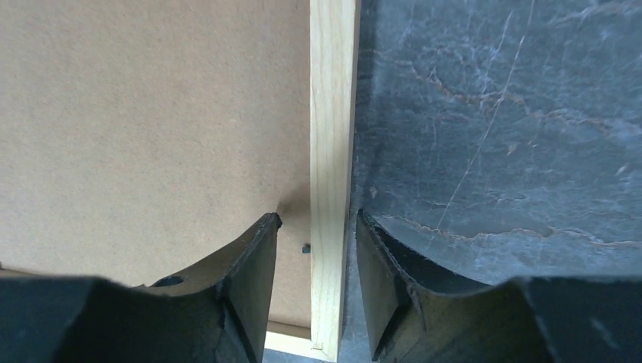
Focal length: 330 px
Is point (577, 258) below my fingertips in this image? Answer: Yes.
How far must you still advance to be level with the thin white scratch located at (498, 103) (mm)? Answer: Looks like 18 millimetres.
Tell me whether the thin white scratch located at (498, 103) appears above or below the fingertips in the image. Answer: The thin white scratch located at (498, 103) appears above the fingertips in the image.
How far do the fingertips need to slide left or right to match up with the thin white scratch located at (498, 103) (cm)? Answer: 7 centimetres to the right or so.
